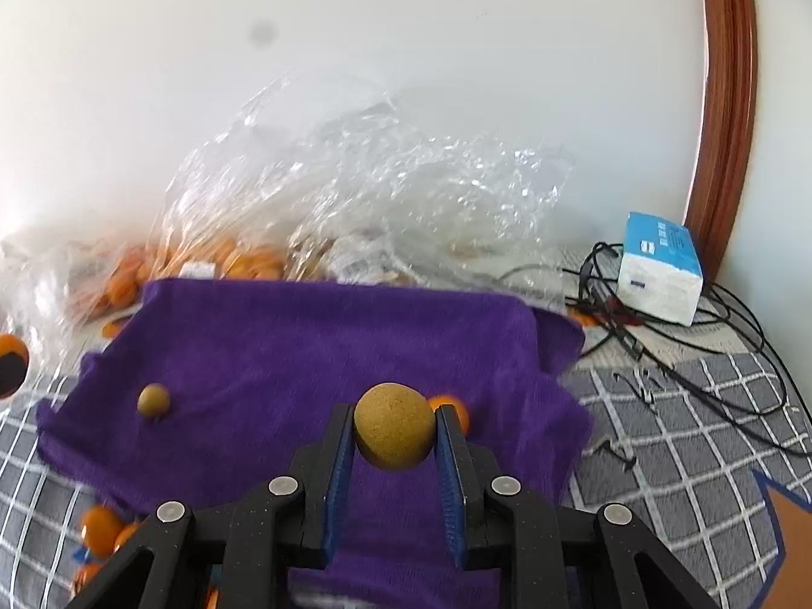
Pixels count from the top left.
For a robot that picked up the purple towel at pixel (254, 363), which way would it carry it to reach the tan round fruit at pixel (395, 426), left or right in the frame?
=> Right
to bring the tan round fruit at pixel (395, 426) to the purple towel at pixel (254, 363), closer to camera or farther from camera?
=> Farther
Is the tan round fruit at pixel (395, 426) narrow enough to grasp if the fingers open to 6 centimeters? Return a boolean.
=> True
